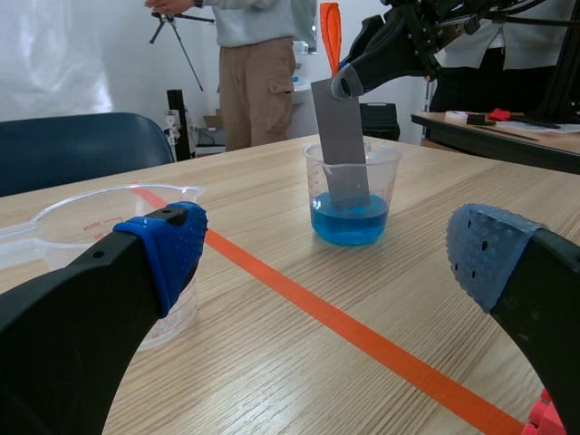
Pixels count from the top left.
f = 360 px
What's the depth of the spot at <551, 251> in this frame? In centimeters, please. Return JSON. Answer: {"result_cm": 8}
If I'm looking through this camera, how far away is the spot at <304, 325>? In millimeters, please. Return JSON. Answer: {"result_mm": 249}
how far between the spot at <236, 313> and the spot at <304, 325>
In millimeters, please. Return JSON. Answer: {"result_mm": 51}
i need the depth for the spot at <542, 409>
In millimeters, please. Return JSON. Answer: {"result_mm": 170}
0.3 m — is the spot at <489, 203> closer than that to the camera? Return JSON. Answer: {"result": false}
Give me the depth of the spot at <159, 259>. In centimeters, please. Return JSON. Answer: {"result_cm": 9}
